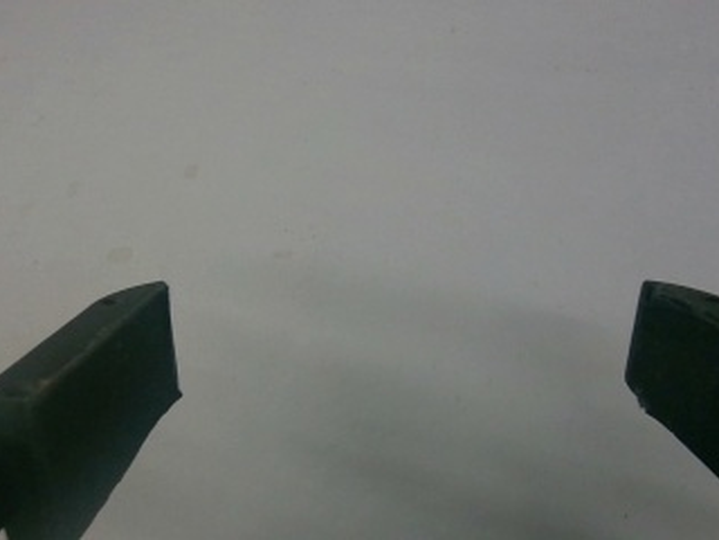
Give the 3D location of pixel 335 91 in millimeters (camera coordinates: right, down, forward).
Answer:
(-11, -79, 216)

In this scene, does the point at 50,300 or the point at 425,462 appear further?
the point at 50,300

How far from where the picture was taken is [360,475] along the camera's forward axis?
0.12 meters

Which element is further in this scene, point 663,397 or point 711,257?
point 711,257

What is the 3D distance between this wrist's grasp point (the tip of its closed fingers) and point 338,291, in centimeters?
4.6

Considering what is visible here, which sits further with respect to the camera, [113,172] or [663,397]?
[113,172]

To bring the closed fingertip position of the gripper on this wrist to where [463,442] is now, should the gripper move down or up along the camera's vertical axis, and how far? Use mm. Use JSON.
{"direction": "down", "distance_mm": 38}

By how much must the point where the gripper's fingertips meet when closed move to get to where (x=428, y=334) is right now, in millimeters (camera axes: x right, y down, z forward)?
(13, 13, 32)

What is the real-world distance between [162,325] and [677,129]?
0.19 metres

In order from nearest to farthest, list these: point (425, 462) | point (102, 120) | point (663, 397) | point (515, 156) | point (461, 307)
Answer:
point (663, 397) → point (425, 462) → point (461, 307) → point (515, 156) → point (102, 120)

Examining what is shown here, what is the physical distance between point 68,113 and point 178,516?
0.631ft

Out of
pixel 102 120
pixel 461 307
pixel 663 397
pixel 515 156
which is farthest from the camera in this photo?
pixel 102 120

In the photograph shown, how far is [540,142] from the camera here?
18.7 cm

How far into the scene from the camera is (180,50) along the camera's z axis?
247 millimetres

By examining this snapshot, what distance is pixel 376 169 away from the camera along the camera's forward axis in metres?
0.19

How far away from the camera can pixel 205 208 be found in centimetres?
18.2

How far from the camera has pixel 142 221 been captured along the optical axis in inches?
7.13

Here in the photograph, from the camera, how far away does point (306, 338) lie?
0.484ft

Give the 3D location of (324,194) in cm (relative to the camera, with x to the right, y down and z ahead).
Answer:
(-1.3, -2.8, 18.1)

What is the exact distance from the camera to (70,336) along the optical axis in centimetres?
7.0

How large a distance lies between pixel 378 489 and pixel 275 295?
0.07 m

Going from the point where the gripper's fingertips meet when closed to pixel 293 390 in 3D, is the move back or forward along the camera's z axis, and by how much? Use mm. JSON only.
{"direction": "forward", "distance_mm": 26}

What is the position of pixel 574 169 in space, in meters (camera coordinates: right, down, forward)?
(0.078, -0.036, 0.177)

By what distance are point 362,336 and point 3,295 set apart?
126 millimetres

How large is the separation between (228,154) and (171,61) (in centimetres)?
8.2

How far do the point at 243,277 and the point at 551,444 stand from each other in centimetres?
10.4

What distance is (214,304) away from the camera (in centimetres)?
15.7
